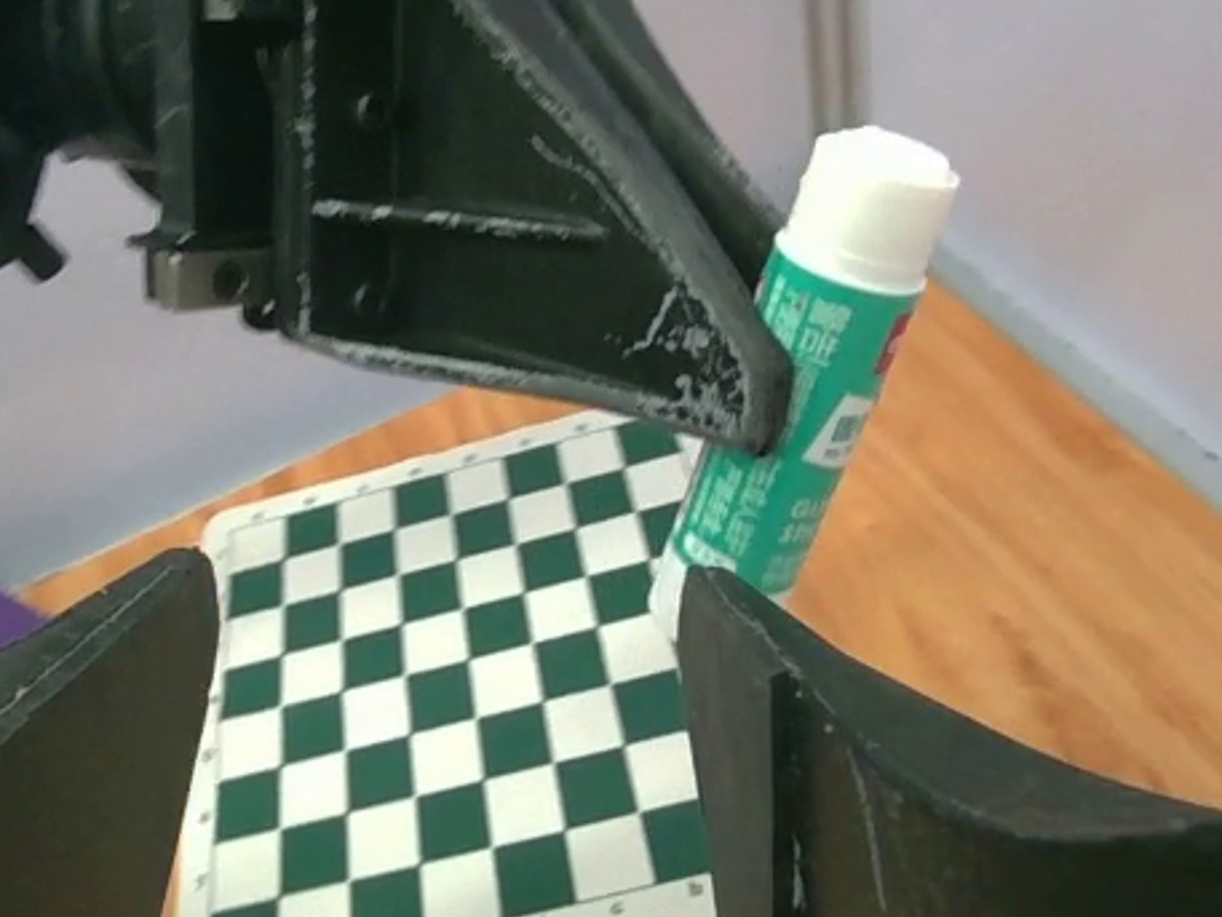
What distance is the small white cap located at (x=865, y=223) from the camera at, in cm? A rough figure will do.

Somewhere near 13 cm.

